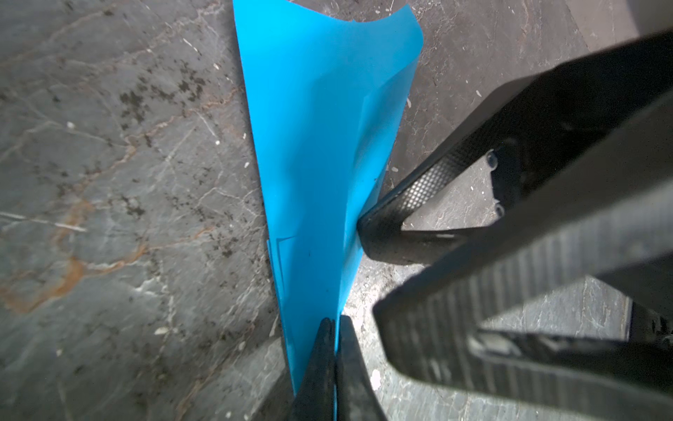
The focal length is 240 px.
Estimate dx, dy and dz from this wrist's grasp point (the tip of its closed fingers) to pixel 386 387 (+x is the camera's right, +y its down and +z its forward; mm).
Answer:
(23, 28, 11)

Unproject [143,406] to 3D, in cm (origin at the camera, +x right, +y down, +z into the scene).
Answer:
(-5.7, 5.7, 7.0)

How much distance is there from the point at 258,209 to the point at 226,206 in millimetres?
12

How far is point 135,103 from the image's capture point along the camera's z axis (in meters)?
0.08

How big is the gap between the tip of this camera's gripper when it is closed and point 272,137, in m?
0.08

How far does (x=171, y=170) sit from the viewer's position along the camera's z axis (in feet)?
0.28

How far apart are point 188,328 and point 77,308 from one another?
29 mm

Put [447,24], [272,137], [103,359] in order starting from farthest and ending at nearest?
[447,24], [272,137], [103,359]

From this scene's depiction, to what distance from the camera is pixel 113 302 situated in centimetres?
7.1

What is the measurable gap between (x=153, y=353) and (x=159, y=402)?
1.3cm

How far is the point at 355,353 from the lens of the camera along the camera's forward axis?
0.250 feet

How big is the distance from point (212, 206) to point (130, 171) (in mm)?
27

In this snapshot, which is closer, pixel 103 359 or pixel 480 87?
pixel 103 359

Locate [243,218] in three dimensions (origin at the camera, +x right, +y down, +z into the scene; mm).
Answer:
(-36, 7, 92)

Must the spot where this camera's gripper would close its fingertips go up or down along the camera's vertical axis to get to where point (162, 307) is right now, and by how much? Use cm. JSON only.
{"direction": "up", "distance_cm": 1.8}

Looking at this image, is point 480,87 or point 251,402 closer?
point 251,402

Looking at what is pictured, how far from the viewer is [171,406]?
2.85 inches

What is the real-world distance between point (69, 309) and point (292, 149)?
8.5 cm

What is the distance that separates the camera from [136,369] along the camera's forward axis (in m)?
0.07

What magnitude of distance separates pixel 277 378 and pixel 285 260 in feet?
0.13

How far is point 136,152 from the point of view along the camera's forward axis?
8.1cm

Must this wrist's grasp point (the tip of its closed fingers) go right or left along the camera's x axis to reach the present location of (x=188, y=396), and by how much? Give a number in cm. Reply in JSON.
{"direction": "left", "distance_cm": 4.6}

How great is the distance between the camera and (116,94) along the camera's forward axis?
8.2 cm

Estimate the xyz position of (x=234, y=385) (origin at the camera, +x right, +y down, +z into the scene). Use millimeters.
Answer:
(-35, 59, 80)

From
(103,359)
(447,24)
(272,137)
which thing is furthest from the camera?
(447,24)

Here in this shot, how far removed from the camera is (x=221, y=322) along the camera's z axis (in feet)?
0.27
